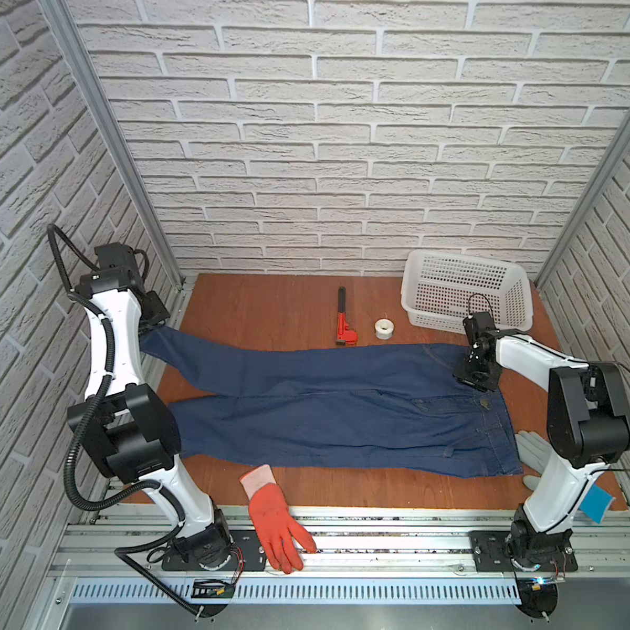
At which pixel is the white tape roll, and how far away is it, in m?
(385, 329), 1.100 m
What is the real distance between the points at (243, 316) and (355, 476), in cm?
56.8
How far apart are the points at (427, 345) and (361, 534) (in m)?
0.519
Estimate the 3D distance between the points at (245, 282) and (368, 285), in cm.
40.2
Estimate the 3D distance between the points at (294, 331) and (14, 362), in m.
0.630
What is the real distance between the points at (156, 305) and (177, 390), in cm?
29.4
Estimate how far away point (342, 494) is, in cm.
83.0
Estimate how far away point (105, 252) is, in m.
0.652
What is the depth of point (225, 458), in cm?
85.4
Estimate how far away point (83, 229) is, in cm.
80.6
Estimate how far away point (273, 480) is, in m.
0.839
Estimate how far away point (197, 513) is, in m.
0.614
